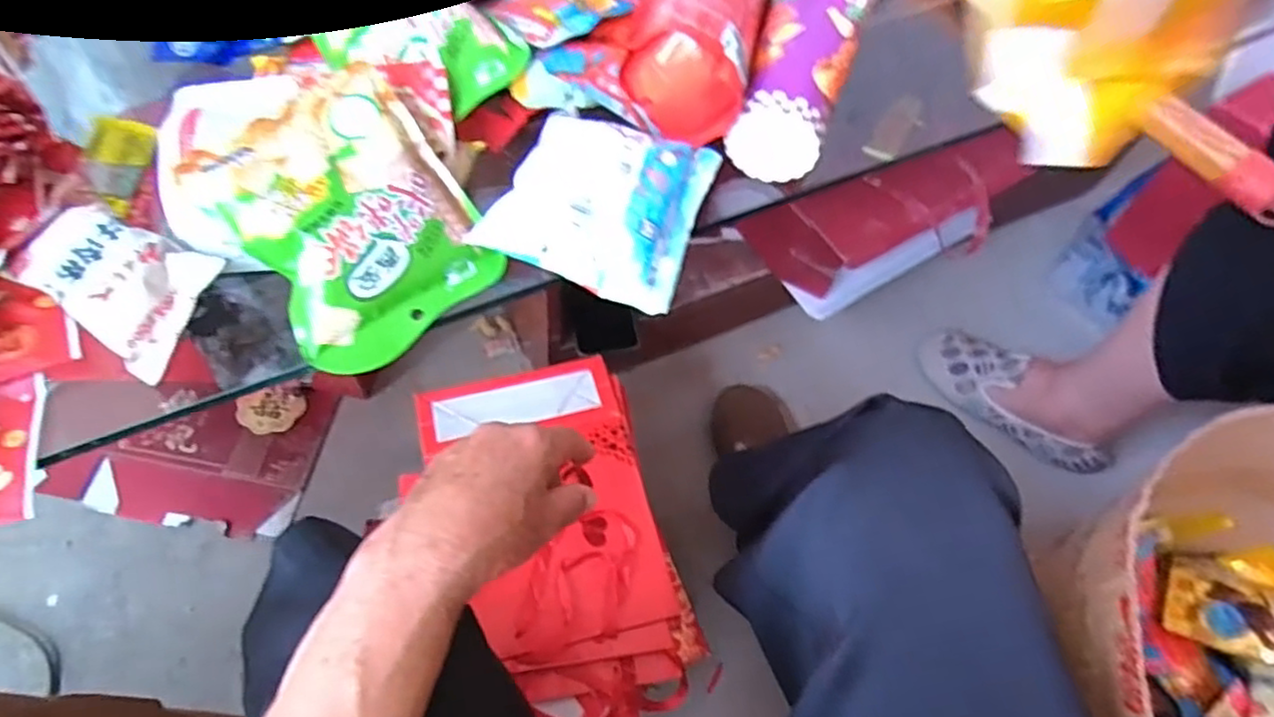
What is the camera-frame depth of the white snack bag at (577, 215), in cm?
41.1
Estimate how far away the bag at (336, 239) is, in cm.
40.9
